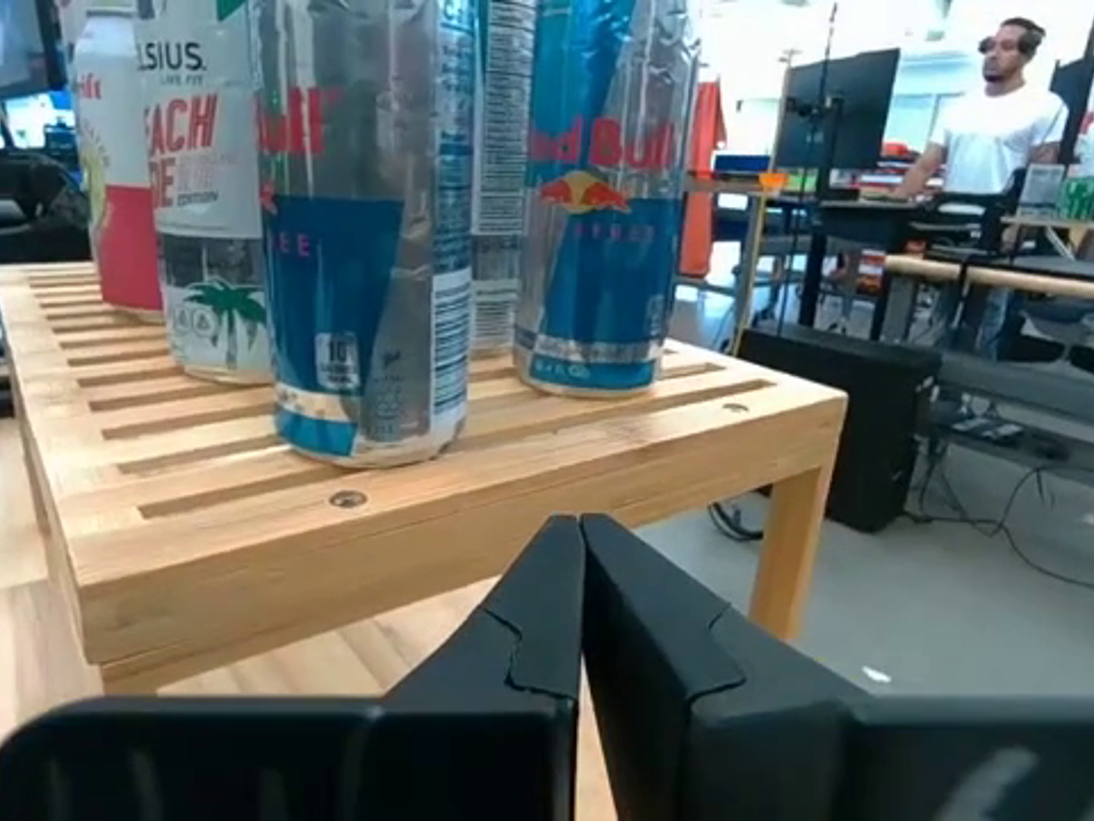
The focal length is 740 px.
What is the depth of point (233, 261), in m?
0.233
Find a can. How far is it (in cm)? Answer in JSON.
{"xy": [368, 67], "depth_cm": 15.7}
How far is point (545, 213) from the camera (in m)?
0.240
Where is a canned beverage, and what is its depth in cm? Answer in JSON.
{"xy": [194, 67], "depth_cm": 21.3}
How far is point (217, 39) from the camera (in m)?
0.210
